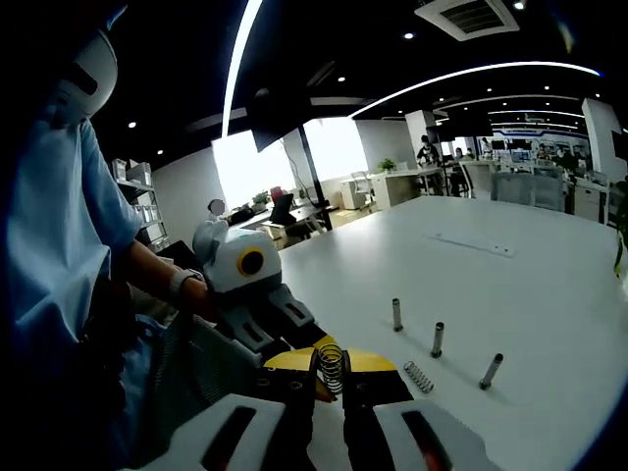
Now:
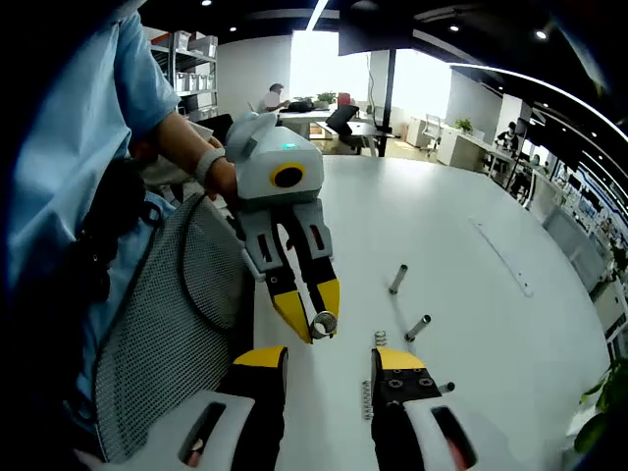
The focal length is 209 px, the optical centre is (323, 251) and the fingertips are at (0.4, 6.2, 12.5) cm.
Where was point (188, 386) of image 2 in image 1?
out of view
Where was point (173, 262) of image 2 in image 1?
[181, 375]
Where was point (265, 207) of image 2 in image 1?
[242, 302]
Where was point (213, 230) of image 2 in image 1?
[206, 341]
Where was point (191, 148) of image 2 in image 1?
[161, 272]
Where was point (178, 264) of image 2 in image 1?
[186, 376]
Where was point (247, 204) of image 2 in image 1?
[225, 301]
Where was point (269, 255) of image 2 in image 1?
[258, 336]
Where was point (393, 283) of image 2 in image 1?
[395, 321]
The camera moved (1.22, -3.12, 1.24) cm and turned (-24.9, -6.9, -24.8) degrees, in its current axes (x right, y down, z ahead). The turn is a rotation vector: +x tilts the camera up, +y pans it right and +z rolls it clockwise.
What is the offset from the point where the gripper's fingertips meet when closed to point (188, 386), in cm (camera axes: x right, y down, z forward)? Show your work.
Same point in image 1: out of view, so can't triangulate
Estimated depth ≈ 15.8 cm
Right of the camera ≈ -14.9 cm
Down from the camera ≈ 14.9 cm
Offset = (right, down, depth) - fingertips = (-14.9, 14.9, 15.8) - (0.4, 6.2, 12.5) = (-15.3, 8.7, 3.3) cm
Between the fingers? no
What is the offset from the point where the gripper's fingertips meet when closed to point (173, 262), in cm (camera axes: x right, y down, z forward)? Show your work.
Same point in image 1: (181, 375)
Lens distortion: too large to triangulate
Estimated depth ≈ 20.6 cm
Right of the camera ≈ -18.4 cm
Down from the camera ≈ 1.4 cm
Offset = (right, down, depth) - fingertips = (-18.4, 1.4, 20.6) - (0.4, 6.2, 12.5) = (-18.8, -4.8, 8.1) cm
Between the fingers? no
